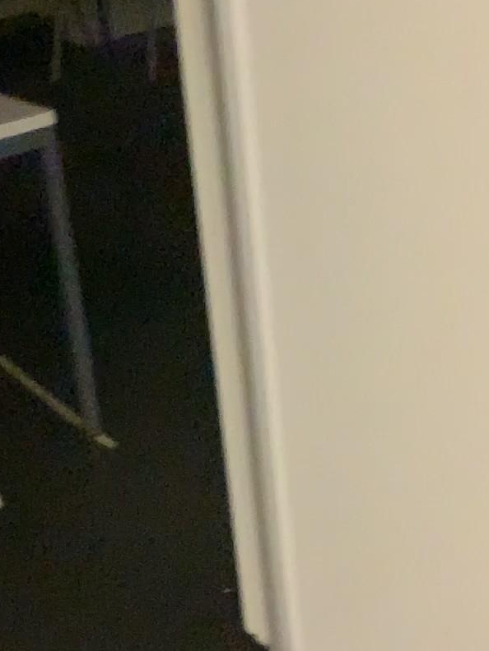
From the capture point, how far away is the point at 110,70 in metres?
4.86

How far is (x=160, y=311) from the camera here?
3401 millimetres

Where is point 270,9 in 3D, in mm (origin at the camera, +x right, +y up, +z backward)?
(30, 361, -1501)

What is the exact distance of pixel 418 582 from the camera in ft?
5.44

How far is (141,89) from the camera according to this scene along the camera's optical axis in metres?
4.78

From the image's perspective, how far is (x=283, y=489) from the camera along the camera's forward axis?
185cm

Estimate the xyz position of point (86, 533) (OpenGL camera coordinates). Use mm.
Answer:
(-303, -397, -2515)

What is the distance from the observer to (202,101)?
167 centimetres

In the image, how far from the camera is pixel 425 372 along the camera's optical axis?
151 cm

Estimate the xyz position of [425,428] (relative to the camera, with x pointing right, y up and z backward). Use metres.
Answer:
(0.21, -0.12, -1.55)

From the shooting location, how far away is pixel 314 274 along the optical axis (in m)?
1.65

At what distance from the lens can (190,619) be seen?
2262mm
